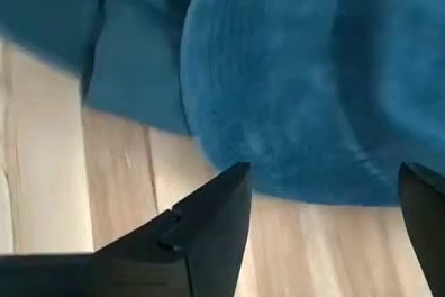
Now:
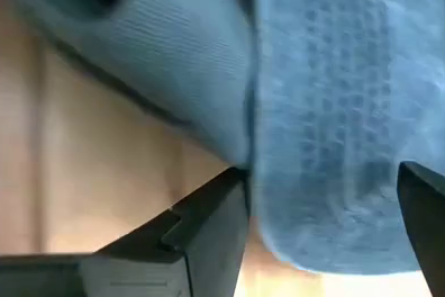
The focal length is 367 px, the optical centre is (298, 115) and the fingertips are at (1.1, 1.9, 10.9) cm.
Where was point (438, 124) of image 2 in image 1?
[318, 105]
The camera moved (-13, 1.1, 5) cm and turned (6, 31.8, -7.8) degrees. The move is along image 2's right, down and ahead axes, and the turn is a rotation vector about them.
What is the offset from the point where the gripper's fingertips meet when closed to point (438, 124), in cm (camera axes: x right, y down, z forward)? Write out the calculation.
Match in image 1: (318, 105)
Lens distortion: small
Corrected for the turn = (318, 105) rotated by (-6, -31.8, 7.8) degrees = (96, 133)
Shift in x = 96 - 438 = -342 px
Pixels from centre = 96 - 298 = -202 px
Depth = (focal length * move right - pixels from centre * move ahead) / shift = (367 * (-13) - (-202) * 5) / (-342) = (-4771 - (-1010)) / (-342) = -3761 / (-342) = 11.0 cm
Right of the camera = (x - centre x) * depth / focal length = (438 - 298) * 11.0 / 367 = 4.2 cm
Down from the camera = (y - centre y) * depth / focal length = (124 - 115) * 11.0 / 367 = 0.3 cm
Offset = (right, down, depth) - fingertips = (4.2, 0.3, 11.0) - (1.1, 1.9, 10.9) = (3.1, -1.6, 0.1) cm
If I closed now, would that point be between the fingertips? maybe
